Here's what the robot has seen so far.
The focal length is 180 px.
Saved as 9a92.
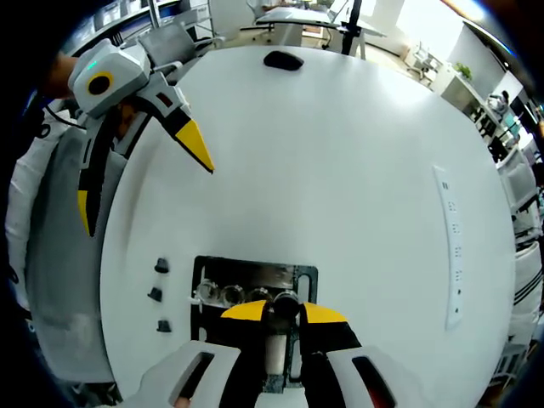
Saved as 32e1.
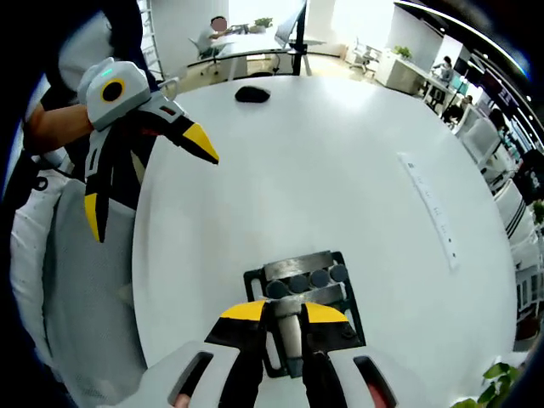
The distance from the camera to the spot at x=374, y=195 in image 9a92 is 22.3 centimetres.
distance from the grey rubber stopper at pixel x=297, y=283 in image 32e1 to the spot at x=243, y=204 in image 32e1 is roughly 15.6 centimetres
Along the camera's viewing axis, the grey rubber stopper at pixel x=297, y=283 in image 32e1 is 16.7 centimetres out.
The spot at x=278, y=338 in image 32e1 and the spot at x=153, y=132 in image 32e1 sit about 29.7 centimetres from each other.
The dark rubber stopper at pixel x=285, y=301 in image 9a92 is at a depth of 11.7 centimetres.
